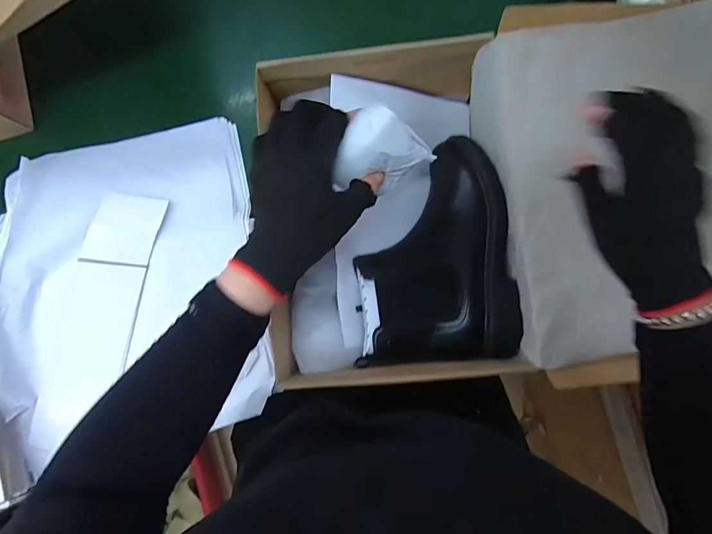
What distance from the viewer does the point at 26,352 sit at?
0.51 m

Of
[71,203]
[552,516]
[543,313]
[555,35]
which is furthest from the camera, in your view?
[71,203]

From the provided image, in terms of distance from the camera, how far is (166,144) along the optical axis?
548mm

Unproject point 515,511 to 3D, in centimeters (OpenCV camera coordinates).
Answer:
(11.5, 17.7, 27.1)

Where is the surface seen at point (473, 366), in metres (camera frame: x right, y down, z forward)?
(0.116, 0.099, 0.372)

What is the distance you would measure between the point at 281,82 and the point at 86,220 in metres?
0.35

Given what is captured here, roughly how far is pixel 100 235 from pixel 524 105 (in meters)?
0.56

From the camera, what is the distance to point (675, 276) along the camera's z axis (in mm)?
269

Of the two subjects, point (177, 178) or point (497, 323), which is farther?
point (177, 178)

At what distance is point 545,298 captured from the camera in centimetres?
35.4

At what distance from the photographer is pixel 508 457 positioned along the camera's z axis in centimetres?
28.8

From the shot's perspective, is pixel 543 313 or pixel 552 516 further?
pixel 543 313

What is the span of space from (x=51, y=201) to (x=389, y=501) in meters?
0.58

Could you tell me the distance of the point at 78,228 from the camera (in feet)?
1.75

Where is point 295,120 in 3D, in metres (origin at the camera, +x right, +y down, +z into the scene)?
(-0.047, -0.114, 0.294)

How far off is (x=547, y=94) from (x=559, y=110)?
0.071 ft

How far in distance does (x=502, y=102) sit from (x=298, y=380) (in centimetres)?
34.7

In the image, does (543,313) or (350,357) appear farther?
(350,357)

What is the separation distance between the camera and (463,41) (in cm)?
39.5

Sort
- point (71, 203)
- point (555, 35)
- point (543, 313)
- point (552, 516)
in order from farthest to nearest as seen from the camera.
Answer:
point (71, 203) → point (555, 35) → point (543, 313) → point (552, 516)

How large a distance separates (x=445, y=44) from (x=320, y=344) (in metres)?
0.34

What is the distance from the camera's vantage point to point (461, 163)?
1.407ft

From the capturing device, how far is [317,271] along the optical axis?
1.316 feet
